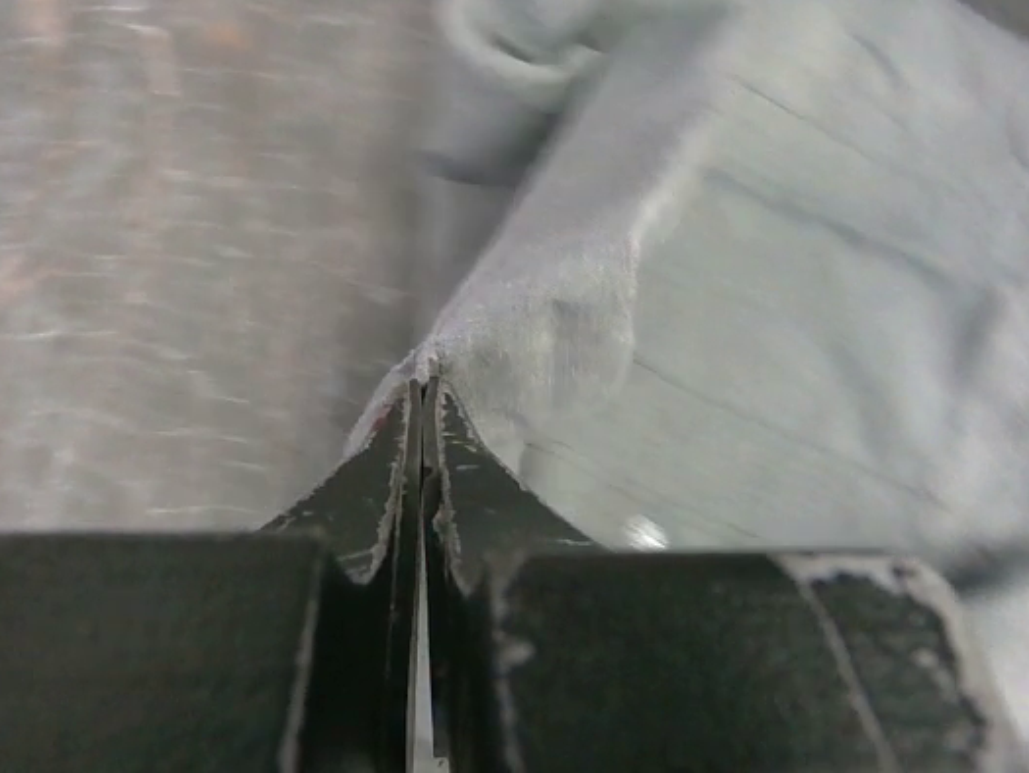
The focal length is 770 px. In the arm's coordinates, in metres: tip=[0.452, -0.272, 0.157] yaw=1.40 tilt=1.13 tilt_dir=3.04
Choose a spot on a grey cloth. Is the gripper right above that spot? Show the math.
Grey cloth: pixel (775, 224)
Spot straight below the gripper: (488, 446)
Offset right in the image ≈ 0.111 m
Offset up in the image ≈ 0.080 m
Image right, in the arm's axes = (cos(yaw), sin(yaw)) = (cos(1.40), sin(1.40)) = (0.170, 0.985)
Image up, in the arm's axes = (-sin(yaw), cos(yaw)) = (-0.985, 0.170)
Move = offset right × image right + offset up × image up = 0.111 × (0.170, 0.985) + 0.080 × (-0.985, 0.170) = (-0.060, 0.123) m
Goal = tip + move = (0.452, -0.272) + (-0.060, 0.123) = (0.392, -0.149) m
Length of the move = √((-0.060)² + 0.123²) = 0.137 m
Lined up (within 0.02 m)? 0.137 ≥ 0.02, so no
